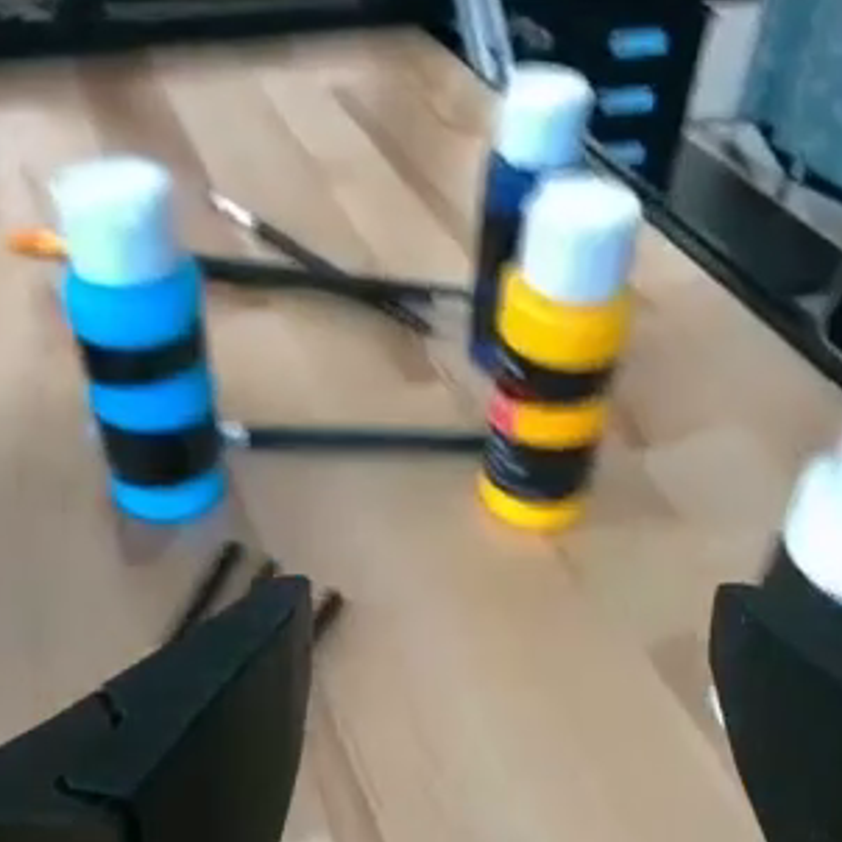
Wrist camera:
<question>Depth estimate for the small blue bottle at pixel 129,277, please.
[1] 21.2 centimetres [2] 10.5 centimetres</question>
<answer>[1] 21.2 centimetres</answer>
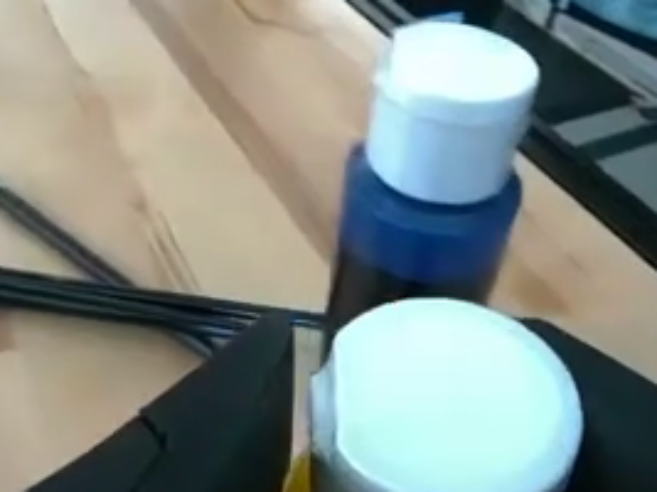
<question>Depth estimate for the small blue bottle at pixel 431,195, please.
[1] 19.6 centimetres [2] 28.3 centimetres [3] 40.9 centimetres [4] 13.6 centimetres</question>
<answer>[4] 13.6 centimetres</answer>
